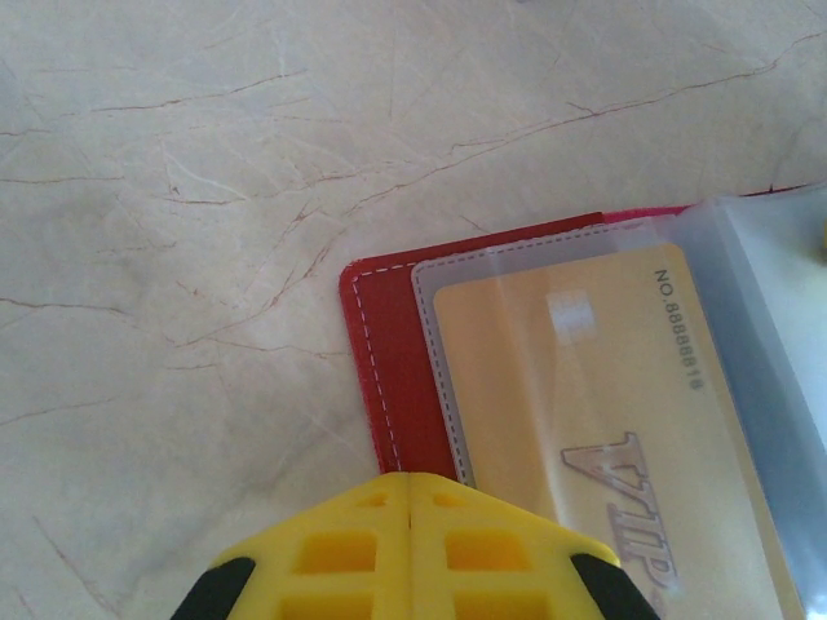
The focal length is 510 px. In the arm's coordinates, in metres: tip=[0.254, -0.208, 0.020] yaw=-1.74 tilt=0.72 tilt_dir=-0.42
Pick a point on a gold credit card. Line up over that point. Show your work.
Gold credit card: pixel (601, 426)
Spot straight below the gripper: (403, 499)
Gap right in the picture ≈ 0.036 m
Gap up in the picture ≈ 0.013 m
Picture right, in the arm's axes = (cos(yaw), sin(yaw)) = (cos(-1.74), sin(-1.74)) = (-0.168, -0.986)
Picture up, in the arm's axes = (-sin(yaw), cos(yaw)) = (0.986, -0.168)
Move = gap right × picture right + gap up × picture up = 0.036 × (-0.168, -0.986) + 0.013 × (0.986, -0.168) = (0.007, -0.038) m
New position = tip + move = (0.254, -0.208) + (0.007, -0.038) = (0.261, -0.246) m
Length of the move = √(0.007² + (-0.038)²) = 0.039 m
Lined up before moving (within 0.02 m)? 0.039 ≥ 0.02, so no
